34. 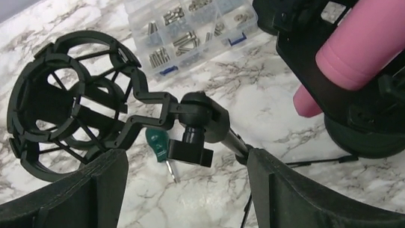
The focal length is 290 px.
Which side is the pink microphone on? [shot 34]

right

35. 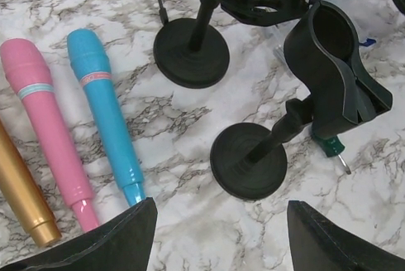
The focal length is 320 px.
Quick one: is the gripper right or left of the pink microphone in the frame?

right

